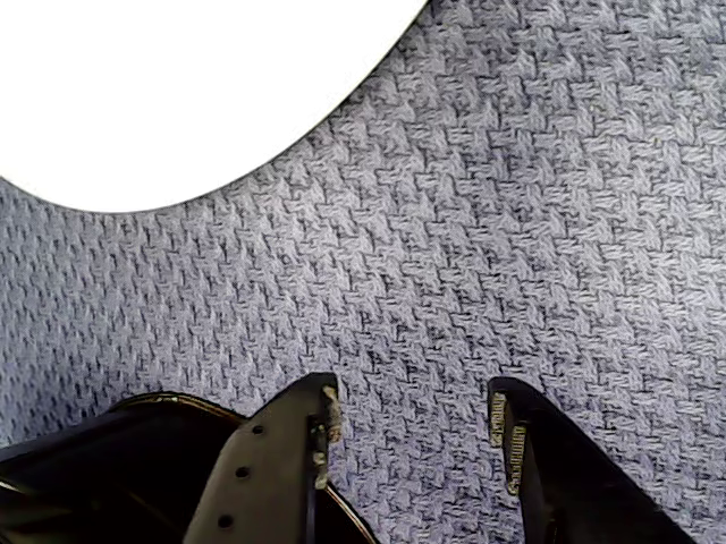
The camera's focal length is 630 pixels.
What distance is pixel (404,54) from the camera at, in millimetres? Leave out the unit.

136

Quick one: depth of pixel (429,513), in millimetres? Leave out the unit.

172

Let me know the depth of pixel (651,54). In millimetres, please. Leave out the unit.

113

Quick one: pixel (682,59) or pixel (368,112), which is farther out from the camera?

pixel (368,112)

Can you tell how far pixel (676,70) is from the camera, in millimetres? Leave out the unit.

112

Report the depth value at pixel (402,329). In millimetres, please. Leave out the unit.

158

